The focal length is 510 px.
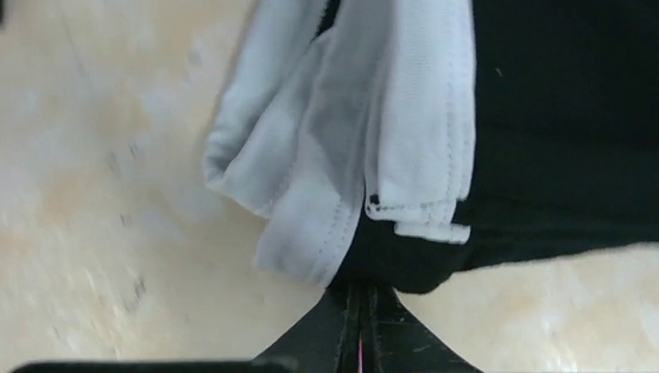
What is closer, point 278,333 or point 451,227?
point 451,227

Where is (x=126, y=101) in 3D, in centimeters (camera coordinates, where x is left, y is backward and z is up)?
(5.2, -13.6, 2.2)

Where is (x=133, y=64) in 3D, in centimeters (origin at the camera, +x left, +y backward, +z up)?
(5.0, -13.5, 3.1)

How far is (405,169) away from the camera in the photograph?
0.11 metres

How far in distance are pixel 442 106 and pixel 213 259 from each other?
79 mm

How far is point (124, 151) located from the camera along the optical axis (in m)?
0.14

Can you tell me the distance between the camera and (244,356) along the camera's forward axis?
153mm

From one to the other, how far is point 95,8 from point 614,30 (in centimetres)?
13.9

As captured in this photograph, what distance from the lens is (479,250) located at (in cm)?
14.1

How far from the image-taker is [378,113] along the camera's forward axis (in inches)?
4.36

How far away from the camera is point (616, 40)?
0.14m

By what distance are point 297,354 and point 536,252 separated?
0.324ft

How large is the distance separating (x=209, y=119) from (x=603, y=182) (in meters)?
0.11

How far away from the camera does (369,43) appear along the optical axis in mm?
119

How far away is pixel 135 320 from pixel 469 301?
100mm

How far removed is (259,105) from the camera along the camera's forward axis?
13.8 centimetres

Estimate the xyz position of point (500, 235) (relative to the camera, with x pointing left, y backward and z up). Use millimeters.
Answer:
(-47, -139, -14)

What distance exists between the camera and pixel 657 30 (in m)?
0.14

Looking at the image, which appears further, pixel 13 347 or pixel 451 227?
pixel 13 347

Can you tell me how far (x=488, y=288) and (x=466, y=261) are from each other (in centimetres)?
2.2
